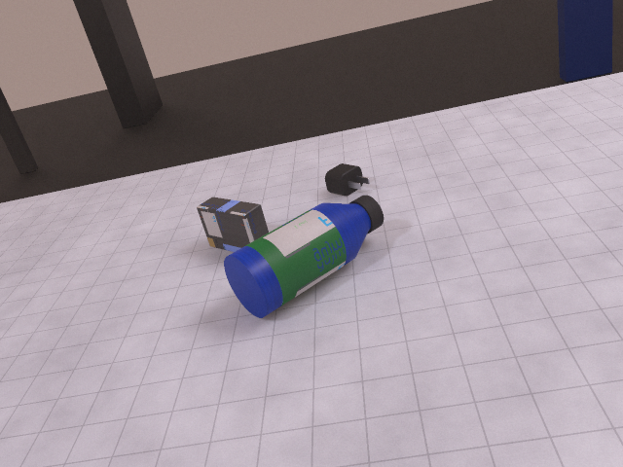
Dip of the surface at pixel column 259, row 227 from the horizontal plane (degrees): 90 deg
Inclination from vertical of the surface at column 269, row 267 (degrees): 40 deg
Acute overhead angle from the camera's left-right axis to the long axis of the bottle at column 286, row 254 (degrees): 39 deg
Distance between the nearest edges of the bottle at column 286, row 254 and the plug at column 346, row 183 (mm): 75 mm
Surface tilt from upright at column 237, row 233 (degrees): 0 deg
